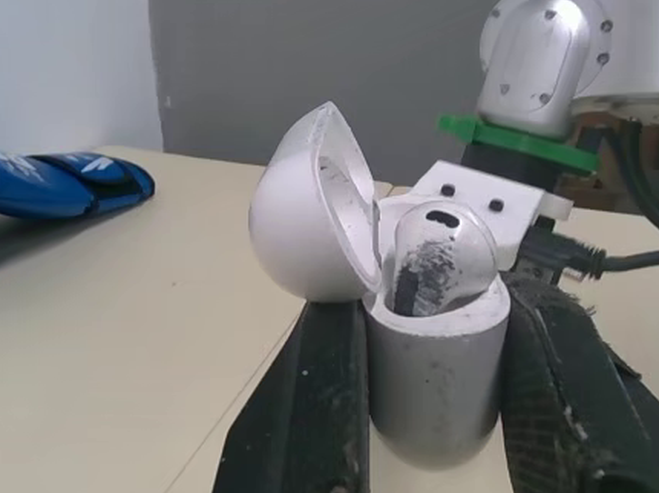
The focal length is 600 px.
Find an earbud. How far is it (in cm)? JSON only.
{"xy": [445, 244], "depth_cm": 8.6}
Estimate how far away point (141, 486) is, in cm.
29.5
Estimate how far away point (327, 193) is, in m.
0.078
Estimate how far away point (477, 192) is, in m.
0.243
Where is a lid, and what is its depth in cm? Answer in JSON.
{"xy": [314, 208], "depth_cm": 7.3}
